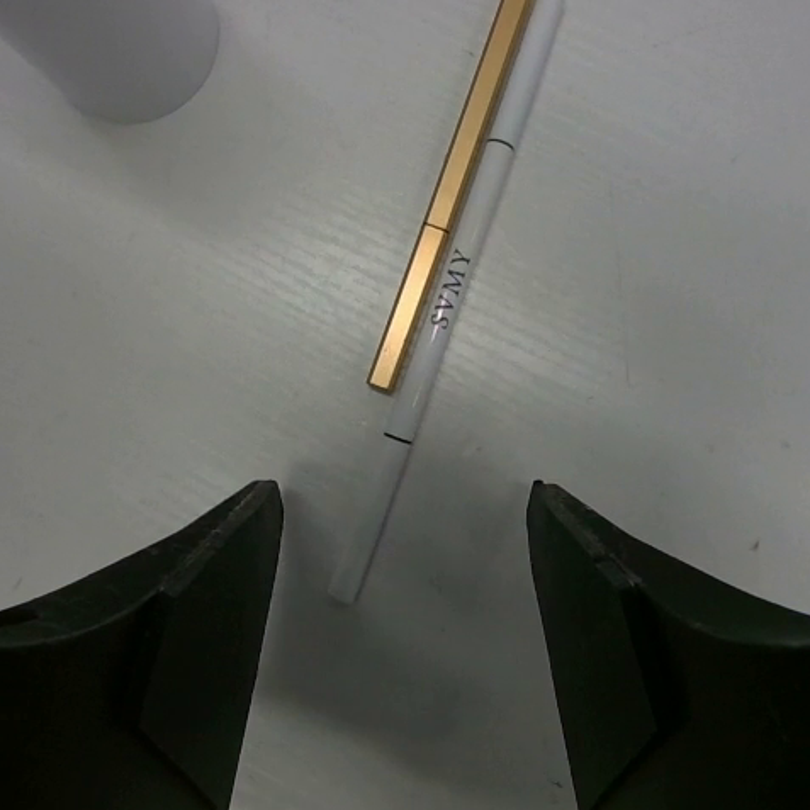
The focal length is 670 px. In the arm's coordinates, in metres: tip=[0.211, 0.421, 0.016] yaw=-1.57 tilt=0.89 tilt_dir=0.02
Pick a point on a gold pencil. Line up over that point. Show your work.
Gold pencil: pixel (459, 187)
Spot straight below the gripper: (403, 494)
Gap right in the picture ≈ 0.014 m
Gap up in the picture ≈ 0.072 m
Picture right, in the arm's axes = (cos(yaw), sin(yaw)) = (cos(-1.57), sin(-1.57)) = (0.001, -1.000)
Picture up, in the arm's axes = (-sin(yaw), cos(yaw)) = (1.000, 0.001)
Move = gap right × picture right + gap up × picture up = 0.014 × (0.001, -1.000) + 0.072 × (1.000, 0.001) = (0.072, -0.014) m
New position = tip + move = (0.211, 0.421) + (0.072, -0.014) = (0.283, 0.407) m
Distance to move = √(0.072² + (-0.014)²) = 0.073 m
Lined up to begin with (within 0.02 m)? 0.073 ≥ 0.02, so no
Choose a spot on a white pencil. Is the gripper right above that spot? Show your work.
White pencil: pixel (445, 306)
Spot straight below the gripper: (403, 494)
Gap right in the picture ≈ 0.010 m
Gap up in the picture ≈ 0.045 m
Picture right, in the arm's axes = (cos(yaw), sin(yaw)) = (cos(-1.57), sin(-1.57)) = (0.001, -1.000)
Picture up, in the arm's axes = (-sin(yaw), cos(yaw)) = (1.000, 0.001)
Move = gap right × picture right + gap up × picture up = 0.010 × (0.001, -1.000) + 0.045 × (1.000, 0.001) = (0.045, -0.010) m
New position = tip + move = (0.211, 0.421) + (0.045, -0.010) = (0.256, 0.411) m
Distance to move = √(0.045² + (-0.010)²) = 0.046 m
Lined up (within 0.02 m)? 0.046 ≥ 0.02, so no
